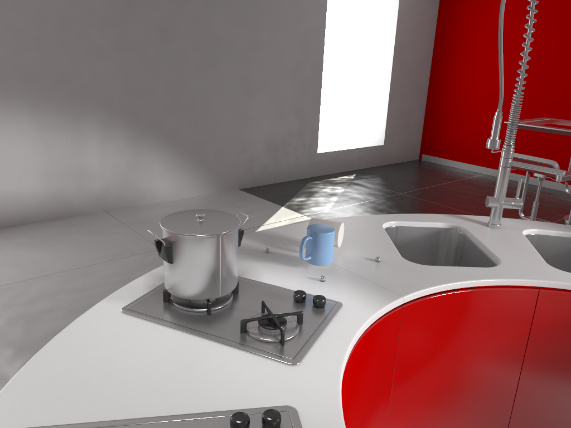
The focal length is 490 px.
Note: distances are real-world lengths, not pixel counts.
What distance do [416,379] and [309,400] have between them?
661 mm

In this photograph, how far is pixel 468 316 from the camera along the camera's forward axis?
144 cm

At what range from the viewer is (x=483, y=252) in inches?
66.0

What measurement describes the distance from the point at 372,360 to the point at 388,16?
6.21 m

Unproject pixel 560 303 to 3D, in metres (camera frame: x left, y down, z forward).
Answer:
(-0.80, 0.26, 1.44)

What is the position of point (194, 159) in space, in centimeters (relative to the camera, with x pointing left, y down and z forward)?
(93, -56, 506)

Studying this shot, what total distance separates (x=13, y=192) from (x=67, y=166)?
471mm

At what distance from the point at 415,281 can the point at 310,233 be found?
32 cm

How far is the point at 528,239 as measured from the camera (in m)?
1.88

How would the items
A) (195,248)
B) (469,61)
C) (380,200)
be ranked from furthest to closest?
(469,61), (380,200), (195,248)

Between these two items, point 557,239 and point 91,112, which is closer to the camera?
point 557,239

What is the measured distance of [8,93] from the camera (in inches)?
150

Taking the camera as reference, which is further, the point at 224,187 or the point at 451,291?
the point at 224,187

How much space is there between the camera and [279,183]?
19.2 feet

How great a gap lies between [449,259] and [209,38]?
371 centimetres

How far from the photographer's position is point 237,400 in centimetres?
88

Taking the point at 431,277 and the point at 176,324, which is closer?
the point at 176,324

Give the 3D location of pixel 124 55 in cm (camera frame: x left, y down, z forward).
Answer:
(141, -138, 432)

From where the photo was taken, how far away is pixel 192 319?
1.13m

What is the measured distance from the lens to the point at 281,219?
15.0ft

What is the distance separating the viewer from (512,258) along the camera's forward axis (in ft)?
5.19

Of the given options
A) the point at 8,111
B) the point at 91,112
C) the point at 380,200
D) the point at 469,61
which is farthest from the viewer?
the point at 469,61

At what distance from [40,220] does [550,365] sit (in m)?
4.00
